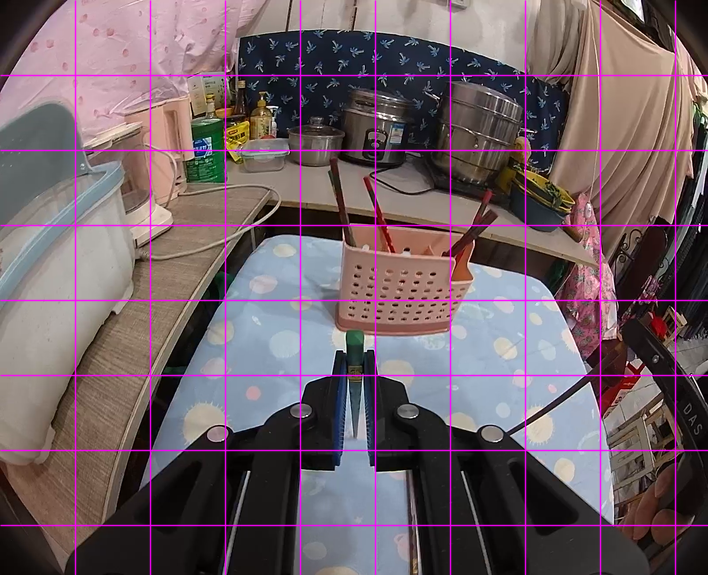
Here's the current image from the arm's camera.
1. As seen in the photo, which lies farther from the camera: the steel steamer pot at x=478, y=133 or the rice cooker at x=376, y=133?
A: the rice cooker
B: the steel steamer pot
A: the rice cooker
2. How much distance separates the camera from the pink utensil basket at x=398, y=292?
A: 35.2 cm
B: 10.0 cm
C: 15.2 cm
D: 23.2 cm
A: 35.2 cm
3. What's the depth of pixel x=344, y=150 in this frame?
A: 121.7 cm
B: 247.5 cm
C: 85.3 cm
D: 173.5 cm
C: 85.3 cm
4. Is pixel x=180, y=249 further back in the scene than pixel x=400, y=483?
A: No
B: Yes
B: Yes
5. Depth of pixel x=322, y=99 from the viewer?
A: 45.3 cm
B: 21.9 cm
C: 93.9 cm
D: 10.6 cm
C: 93.9 cm
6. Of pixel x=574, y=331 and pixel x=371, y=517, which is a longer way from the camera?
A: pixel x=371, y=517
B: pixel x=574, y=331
B: pixel x=574, y=331
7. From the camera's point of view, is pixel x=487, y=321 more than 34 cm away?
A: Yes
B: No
A: Yes
